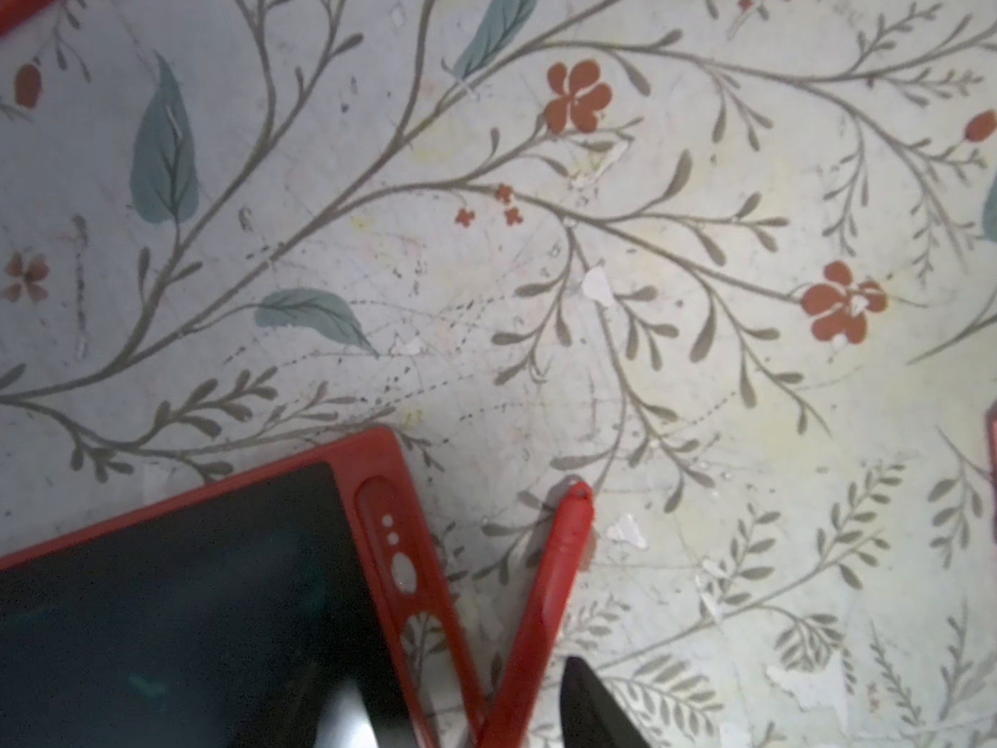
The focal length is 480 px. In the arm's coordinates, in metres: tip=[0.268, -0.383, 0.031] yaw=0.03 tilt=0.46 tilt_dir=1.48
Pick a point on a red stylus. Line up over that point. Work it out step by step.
Red stylus: at (531, 649)
Going straight down, the gripper lands at: (431, 647)
Offset right in the image ~ 0.022 m
Offset up in the image ~ -0.001 m
Image right, in the arm's axes = (cos(yaw), sin(yaw)) = (cos(0.03), sin(0.03)) = (1.000, 0.030)
Image up, in the arm's axes = (-sin(yaw), cos(yaw)) = (-0.030, 1.000)
Move = offset right * image right + offset up * image up = 0.022 * (1.000, 0.030) + (-0.001) * (-0.030, 1.000) = (0.022, 0.000) m
New position = tip + move = (0.268, -0.383) + (0.022, 0.000) = (0.290, -0.383) m
Distance to move = sqrt(0.022**2 + 0.000**2) = 0.022 m
Lined up before moving (within 0.02 m)? 0.022 >= 0.02, so no
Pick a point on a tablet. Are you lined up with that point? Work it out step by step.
Tablet: at (34, 700)
Going straight down, the gripper lands at: (431, 647)
Offset right in the image ~ -0.085 m
Offset up in the image ~ -0.006 m
Image right, in the arm's axes = (cos(yaw), sin(yaw)) = (cos(0.03), sin(0.03)) = (1.000, 0.030)
Image up, in the arm's axes = (-sin(yaw), cos(yaw)) = (-0.030, 1.000)
Move = offset right * image right + offset up * image up = -0.085 * (1.000, 0.030) + (-0.006) * (-0.030, 1.000) = (-0.085, -0.009) m
New position = tip + move = (0.268, -0.383) + (-0.085, -0.009) = (0.183, -0.392) m
Distance to move = sqrt((-0.085)**2 + (-0.009)**2) = 0.085 m
Lined up (within 0.02 m)? 0.085 >= 0.02, so no
